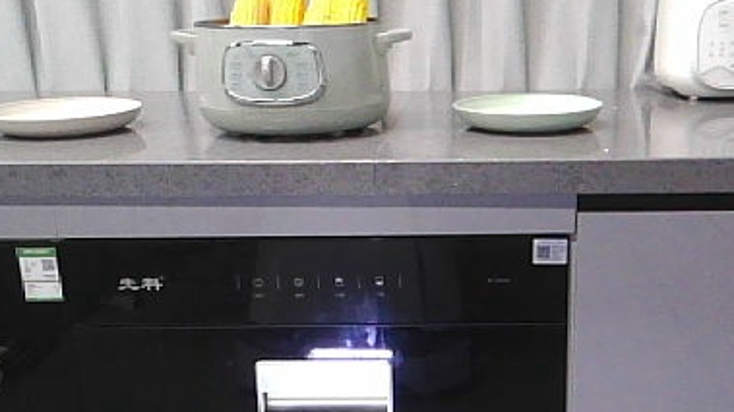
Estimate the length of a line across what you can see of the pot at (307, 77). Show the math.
True size ≈ 23.4 cm
Edge pixels: (196, 77), (388, 77)
Size in pixels = 388 − 196 = 192 px
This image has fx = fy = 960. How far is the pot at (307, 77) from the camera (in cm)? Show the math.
Depth = focal length × true size ÷ size in pixels = 960 × 23.4 ÷ 192 = 117.0 cm
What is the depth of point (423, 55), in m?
1.653
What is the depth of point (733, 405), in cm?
116.8
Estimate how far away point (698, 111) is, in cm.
139.2
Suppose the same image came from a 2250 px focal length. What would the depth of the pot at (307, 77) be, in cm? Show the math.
Depth = focal length × true size ÷ size in pixels = 2250 × 23.4 ÷ 192 = 274.2 cm
